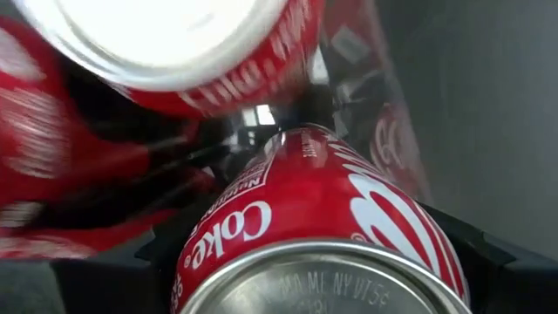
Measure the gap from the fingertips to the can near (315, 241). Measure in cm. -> 6
